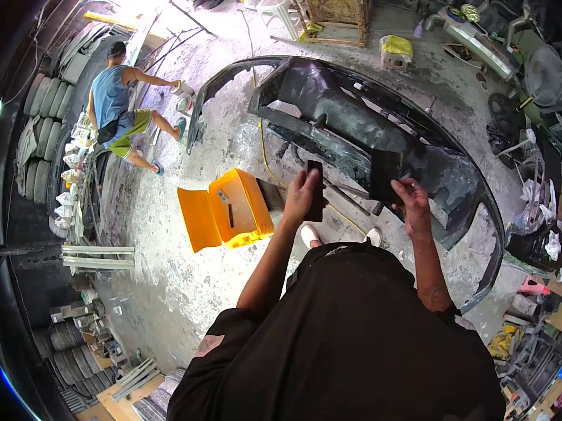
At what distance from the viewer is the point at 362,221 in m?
1.37

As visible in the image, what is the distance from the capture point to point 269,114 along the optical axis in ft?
2.38

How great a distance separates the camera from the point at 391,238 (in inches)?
50.92

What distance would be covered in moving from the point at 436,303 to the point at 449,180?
426mm

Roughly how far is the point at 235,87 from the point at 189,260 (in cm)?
174.8

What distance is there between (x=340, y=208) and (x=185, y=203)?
99.2 cm

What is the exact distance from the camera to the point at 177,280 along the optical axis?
2.06 metres

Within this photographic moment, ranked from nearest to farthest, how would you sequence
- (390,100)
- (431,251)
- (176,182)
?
1. (431,251)
2. (390,100)
3. (176,182)

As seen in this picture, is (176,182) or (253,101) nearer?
(253,101)

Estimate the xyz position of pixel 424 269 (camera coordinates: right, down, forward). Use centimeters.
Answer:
(29.3, 12.0, 36.1)

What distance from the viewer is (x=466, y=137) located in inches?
43.61

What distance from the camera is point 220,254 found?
179.3 centimetres

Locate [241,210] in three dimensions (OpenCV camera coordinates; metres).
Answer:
(-0.229, -0.001, 1.244)

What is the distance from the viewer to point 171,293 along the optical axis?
6.940 ft

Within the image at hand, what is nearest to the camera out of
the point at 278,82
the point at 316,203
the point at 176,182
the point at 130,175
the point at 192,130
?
the point at 316,203

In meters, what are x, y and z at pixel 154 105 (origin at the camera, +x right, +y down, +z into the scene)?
(-1.712, -1.413, 2.276)

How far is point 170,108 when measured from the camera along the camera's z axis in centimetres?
222.2

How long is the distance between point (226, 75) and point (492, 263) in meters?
1.59

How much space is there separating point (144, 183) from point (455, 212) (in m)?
2.92

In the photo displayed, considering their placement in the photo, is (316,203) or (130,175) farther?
(130,175)

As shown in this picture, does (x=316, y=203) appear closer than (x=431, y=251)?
No

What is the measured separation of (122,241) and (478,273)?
4.20 metres

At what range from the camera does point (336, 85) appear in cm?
60.9
